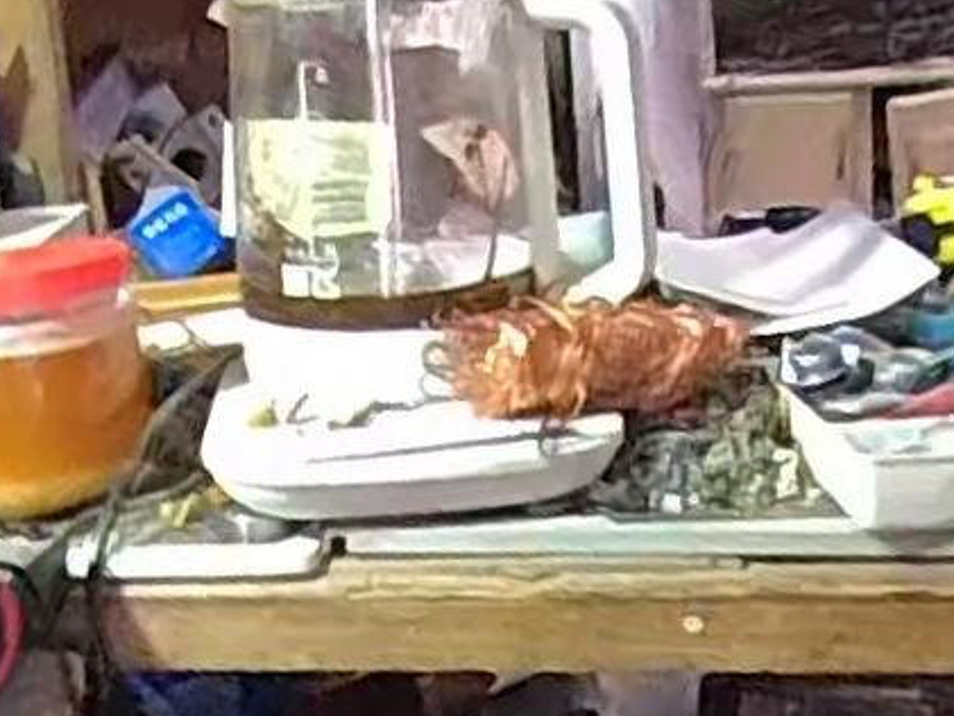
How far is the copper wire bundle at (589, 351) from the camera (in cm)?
58.2
